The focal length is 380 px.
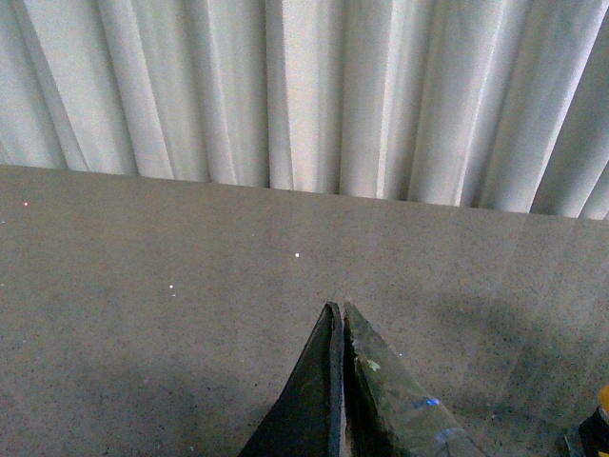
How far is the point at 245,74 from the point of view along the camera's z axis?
63.0 centimetres

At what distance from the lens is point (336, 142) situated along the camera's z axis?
2.225ft

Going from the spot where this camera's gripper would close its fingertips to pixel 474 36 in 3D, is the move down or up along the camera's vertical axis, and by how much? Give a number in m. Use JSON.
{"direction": "up", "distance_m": 0.293}

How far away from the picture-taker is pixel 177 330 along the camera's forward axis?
424 mm

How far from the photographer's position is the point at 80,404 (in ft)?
1.132

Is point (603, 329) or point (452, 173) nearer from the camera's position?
point (603, 329)

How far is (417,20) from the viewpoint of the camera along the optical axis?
21.44 inches

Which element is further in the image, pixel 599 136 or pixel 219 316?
pixel 599 136

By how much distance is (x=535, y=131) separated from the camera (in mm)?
573

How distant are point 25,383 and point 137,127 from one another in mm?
473

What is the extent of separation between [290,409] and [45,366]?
425 mm

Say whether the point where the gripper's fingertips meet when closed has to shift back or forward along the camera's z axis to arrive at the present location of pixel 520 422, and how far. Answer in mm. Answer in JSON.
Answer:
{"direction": "forward", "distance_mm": 228}

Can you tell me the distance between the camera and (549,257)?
1.815 feet

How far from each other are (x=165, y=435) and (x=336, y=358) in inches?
12.27

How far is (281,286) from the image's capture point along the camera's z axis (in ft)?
1.611

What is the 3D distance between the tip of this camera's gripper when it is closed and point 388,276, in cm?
42.3

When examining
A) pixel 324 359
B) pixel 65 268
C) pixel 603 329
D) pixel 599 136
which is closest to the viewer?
pixel 324 359

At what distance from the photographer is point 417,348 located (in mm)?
402

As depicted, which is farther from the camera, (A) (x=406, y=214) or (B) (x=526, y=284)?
(A) (x=406, y=214)

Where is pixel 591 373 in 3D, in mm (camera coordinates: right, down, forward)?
(285, 139, 374)

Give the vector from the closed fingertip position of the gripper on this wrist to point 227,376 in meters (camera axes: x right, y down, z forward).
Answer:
(-0.084, 0.119, 0.270)

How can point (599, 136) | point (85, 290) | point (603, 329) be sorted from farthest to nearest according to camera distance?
1. point (599, 136)
2. point (85, 290)
3. point (603, 329)

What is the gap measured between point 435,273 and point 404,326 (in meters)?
0.117

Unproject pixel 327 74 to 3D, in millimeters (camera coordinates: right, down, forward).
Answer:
(38, -256, 609)

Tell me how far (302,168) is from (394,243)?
0.724 ft

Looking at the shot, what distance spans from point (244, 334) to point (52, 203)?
20.09 inches

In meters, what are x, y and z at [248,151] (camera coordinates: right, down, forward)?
(-0.103, -0.153, 0.708)
